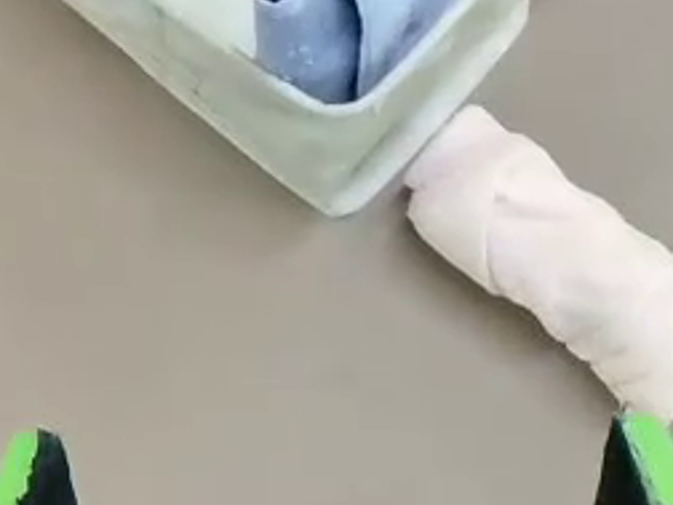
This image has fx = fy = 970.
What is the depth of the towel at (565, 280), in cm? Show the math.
Physical size ≈ 7.5 cm
Endpoints: (538, 320), (613, 212)
Size in the image = √((613 - 538)² + (320 - 212)²) = 131 px
Depth = focal length · physical size / size in the image = 970 · 7.5 / 131 = 55.5 cm
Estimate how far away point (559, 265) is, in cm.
52.7
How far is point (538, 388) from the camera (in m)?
0.579
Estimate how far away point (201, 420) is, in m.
0.569
